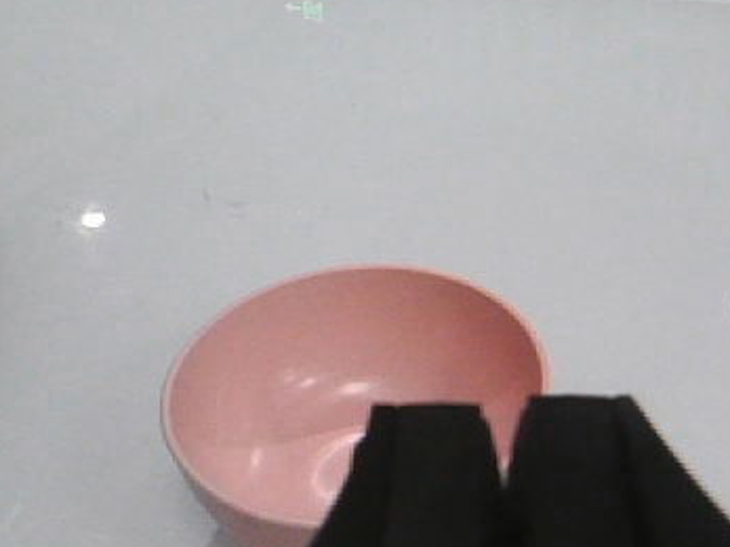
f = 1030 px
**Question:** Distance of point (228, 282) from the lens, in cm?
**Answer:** 53 centimeters

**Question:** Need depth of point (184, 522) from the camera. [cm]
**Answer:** 40 centimeters

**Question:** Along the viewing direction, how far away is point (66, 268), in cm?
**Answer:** 55 centimeters

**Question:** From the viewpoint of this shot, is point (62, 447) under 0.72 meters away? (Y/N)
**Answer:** Y

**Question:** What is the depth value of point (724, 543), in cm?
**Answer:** 9 centimeters

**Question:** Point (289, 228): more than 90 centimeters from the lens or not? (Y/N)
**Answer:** N

